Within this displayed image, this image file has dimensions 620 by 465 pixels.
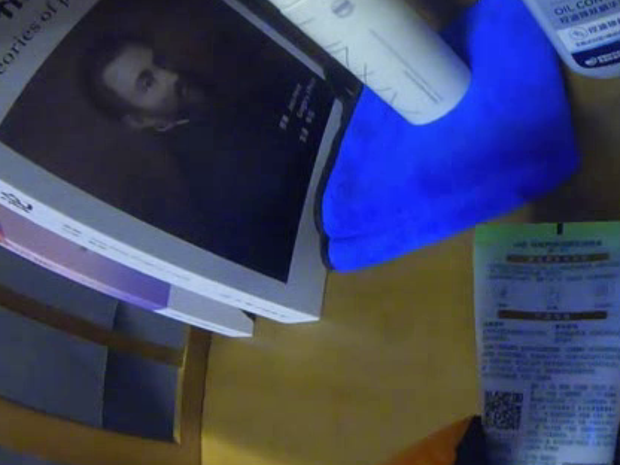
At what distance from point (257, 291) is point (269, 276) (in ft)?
0.037

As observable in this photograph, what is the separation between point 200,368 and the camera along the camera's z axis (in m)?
0.351

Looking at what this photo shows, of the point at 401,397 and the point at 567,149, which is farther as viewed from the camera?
the point at 401,397

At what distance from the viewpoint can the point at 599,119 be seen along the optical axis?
176mm

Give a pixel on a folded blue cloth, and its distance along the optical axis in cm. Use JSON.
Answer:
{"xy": [458, 151], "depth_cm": 20.5}

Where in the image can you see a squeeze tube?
(555, 374)

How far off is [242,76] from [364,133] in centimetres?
8.0

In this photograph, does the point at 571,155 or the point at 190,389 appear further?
the point at 190,389

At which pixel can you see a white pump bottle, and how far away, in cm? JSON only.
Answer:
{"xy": [339, 2], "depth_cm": 18.6}

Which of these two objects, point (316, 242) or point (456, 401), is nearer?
point (456, 401)

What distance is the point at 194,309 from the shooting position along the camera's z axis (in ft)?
0.957

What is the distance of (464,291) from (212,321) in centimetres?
16.7

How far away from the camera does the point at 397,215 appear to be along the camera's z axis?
0.227 m

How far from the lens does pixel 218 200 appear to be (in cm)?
23.8

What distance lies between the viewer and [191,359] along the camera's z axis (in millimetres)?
349

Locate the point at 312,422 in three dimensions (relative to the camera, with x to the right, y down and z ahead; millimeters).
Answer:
(-8, 113, 248)

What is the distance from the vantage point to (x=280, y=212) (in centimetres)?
26.1

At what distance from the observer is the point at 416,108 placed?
228 millimetres

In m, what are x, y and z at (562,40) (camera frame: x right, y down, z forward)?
(0.095, -0.092, 0.166)

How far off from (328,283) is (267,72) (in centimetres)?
14.0
